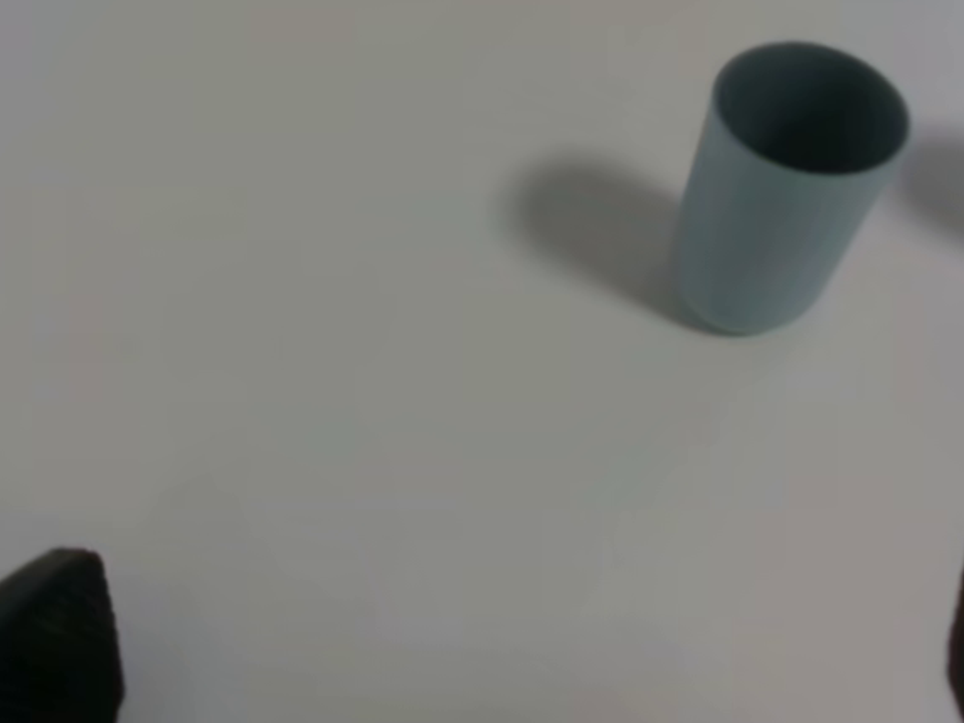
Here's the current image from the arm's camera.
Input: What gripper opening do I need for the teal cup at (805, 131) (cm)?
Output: 6 cm
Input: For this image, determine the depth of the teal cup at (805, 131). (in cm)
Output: 36 cm
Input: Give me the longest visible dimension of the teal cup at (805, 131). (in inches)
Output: 4 in
